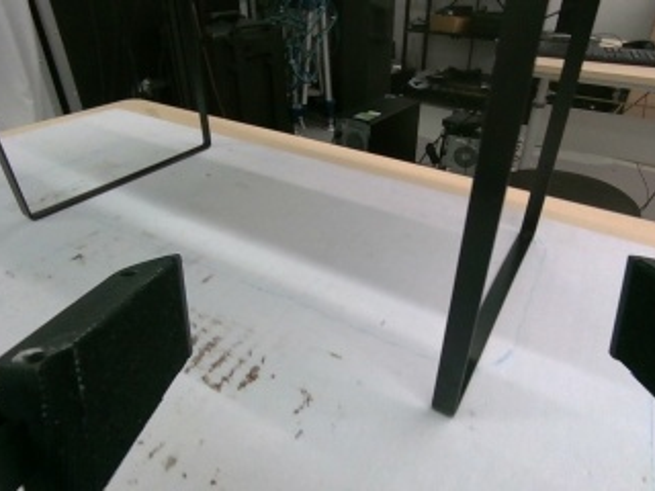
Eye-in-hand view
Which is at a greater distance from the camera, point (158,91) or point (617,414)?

point (158,91)

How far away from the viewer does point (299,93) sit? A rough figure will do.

approximately 2352 mm

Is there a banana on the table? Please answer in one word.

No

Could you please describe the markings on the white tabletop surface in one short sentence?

The white surface has scattered brown smudges and streaks.

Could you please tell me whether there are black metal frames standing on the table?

Yes, there are.

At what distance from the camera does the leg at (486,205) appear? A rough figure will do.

approximately 153 mm

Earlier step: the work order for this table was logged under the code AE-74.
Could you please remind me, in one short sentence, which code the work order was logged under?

The work order was logged under the code AE-74.

